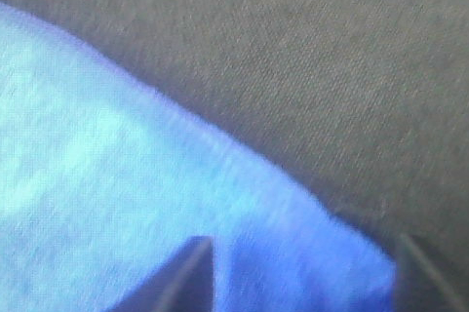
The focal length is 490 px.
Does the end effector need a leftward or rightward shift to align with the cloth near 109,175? left
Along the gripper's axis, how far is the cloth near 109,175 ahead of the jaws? 28 millimetres
